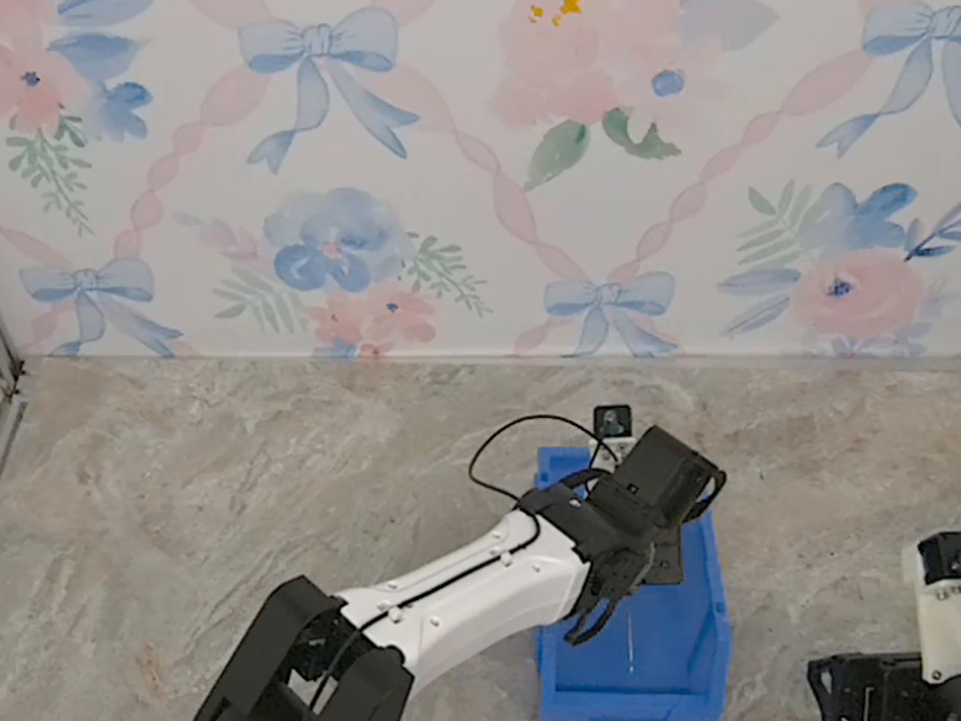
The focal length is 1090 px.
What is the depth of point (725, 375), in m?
1.22
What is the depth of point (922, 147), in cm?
104.9
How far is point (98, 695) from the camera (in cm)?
97.4
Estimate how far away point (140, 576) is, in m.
1.05
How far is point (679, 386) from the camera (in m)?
1.21
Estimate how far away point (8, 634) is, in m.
1.01
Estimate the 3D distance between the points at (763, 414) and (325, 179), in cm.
52.7
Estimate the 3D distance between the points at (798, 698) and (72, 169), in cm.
85.4
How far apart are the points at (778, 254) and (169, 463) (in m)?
0.68
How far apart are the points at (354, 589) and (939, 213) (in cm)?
82.0
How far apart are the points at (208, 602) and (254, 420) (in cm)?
23.3
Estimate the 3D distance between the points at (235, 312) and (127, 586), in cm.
33.9
